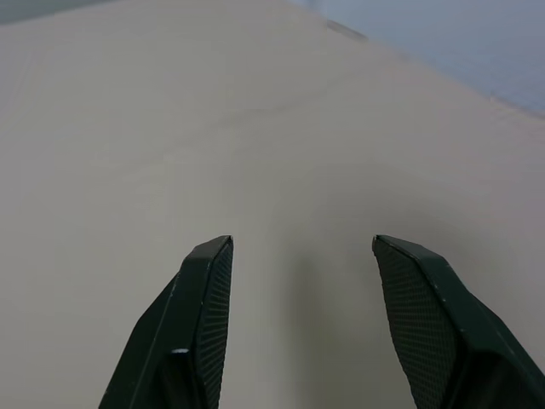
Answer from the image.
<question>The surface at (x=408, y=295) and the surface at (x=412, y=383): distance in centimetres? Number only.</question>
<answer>1.9</answer>
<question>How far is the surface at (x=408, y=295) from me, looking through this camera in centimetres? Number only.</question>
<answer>7.7</answer>
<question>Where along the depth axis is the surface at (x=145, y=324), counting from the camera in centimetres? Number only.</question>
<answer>6.3</answer>
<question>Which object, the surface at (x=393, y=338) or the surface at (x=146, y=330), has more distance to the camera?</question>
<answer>surface at (x=393, y=338)</answer>
